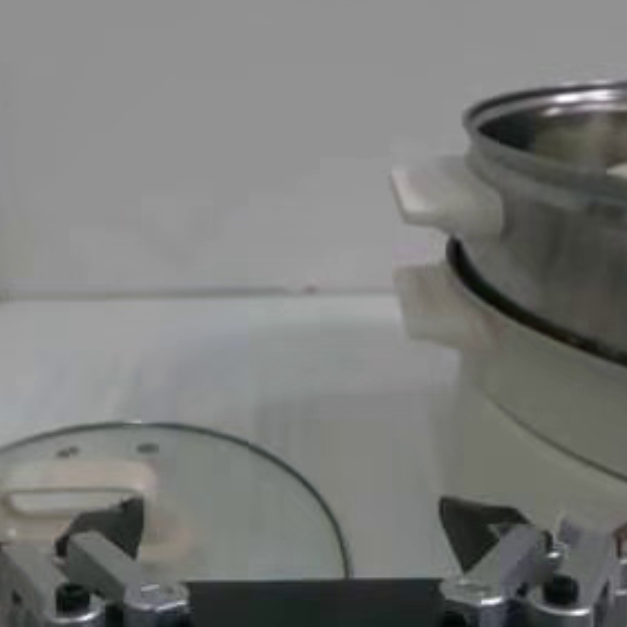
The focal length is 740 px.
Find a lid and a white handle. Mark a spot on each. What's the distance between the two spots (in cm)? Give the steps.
Lid: pixel (240, 525), depth ≈ 43.2 cm
White handle: pixel (451, 204), depth ≈ 33.8 cm
Gap across the image ≈ 19.7 cm
Depth gap = 43.2 - 33.8 = 9.4 cm
Straight-line distance = sqrt(gap across the image^2 + depth gap^2) = sqrt(19.7^2 + 9.4^2) = 21.8 cm
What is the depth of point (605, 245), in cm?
27.9
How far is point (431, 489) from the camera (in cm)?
46.0
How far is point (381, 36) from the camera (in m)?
0.626
